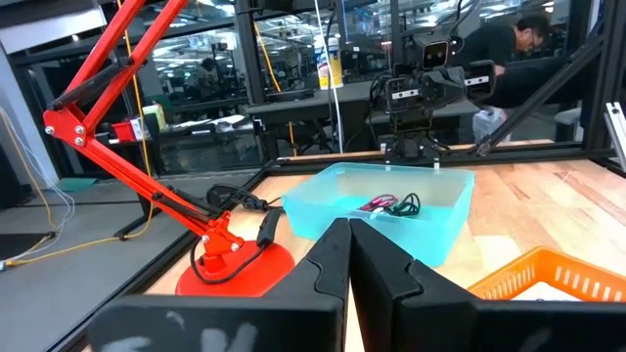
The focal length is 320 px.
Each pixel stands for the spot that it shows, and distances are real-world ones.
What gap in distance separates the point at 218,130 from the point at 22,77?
3358 mm

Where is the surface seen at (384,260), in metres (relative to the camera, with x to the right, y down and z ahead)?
(0.016, 0.019, 0.073)

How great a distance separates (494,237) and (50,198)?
459.5cm

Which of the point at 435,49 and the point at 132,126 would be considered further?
the point at 132,126

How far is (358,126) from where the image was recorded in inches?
42.44

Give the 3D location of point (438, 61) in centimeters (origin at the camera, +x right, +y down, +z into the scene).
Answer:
(21.8, -20.9, 55.8)

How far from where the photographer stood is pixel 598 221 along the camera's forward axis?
0.435m

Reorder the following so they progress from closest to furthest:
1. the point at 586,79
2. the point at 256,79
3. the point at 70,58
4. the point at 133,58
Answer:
1. the point at 133,58
2. the point at 586,79
3. the point at 256,79
4. the point at 70,58

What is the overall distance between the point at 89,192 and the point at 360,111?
3.894 metres

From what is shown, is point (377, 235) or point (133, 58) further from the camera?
point (133, 58)

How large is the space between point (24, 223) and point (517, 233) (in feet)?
13.406

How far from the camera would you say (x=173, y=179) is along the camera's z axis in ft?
12.233

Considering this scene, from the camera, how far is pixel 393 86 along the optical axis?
1.809 feet

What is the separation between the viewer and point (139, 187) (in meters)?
0.367

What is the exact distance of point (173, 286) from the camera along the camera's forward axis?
0.419 meters

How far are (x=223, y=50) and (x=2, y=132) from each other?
2.638 m

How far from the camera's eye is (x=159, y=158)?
3801 millimetres

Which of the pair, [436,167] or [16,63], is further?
[16,63]

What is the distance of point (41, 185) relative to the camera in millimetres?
3777

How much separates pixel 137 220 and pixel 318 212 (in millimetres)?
2729

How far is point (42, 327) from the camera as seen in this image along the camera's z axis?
1.579 meters

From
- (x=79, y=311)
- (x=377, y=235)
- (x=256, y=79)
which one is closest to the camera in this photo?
(x=377, y=235)

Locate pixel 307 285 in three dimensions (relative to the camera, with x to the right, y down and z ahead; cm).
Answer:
(-0.2, 2.1, 6.2)
